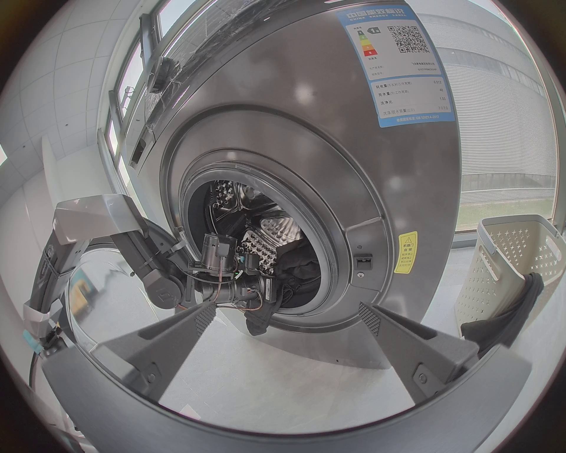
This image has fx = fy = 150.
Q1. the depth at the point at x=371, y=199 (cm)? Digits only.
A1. 12.6

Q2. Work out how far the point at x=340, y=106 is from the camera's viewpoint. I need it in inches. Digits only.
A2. 3.8

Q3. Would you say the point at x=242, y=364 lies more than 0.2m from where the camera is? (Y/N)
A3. Y

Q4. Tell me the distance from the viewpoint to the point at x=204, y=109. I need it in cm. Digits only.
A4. 13.9

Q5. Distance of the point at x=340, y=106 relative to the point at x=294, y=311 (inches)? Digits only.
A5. 12.8

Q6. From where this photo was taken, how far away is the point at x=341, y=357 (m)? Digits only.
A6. 0.328

